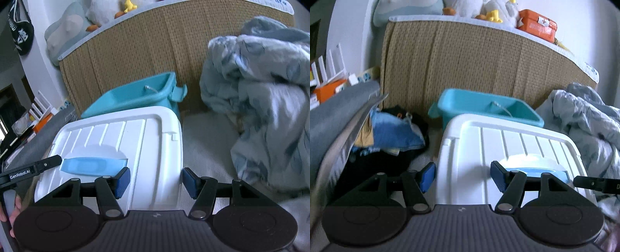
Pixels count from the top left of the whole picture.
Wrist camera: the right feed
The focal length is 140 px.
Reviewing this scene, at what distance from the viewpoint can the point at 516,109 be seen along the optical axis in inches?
17.85

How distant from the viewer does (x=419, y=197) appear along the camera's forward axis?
66mm

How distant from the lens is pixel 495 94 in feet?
1.755

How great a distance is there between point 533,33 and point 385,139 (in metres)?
0.691

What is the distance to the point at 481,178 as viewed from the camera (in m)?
0.147

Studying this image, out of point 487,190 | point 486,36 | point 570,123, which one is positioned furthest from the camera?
point 486,36

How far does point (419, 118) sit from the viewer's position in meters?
0.487

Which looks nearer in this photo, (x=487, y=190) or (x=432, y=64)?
(x=487, y=190)

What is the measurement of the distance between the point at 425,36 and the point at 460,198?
51.2 centimetres

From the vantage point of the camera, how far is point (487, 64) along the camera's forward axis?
0.492m

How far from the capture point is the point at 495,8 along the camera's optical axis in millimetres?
434

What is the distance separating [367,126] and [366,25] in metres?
0.484

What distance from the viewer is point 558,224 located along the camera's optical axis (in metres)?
0.041

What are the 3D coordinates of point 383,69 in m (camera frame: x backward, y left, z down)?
(-0.447, 0.300, -0.226)

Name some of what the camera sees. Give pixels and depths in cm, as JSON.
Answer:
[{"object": "orange first-aid box", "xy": [536, 25], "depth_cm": 45.7}, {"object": "open teal bin", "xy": [484, 109], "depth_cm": 46.0}, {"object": "light blue handle", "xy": [536, 172], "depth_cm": 16.6}, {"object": "woven headboard", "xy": [474, 67], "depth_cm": 49.4}, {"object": "white ribbed lid", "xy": [508, 155], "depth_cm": 17.6}]

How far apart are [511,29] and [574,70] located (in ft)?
1.316

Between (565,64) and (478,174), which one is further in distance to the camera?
(565,64)

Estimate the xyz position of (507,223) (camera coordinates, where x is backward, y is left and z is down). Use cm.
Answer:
(-4.9, -1.8, 3.9)
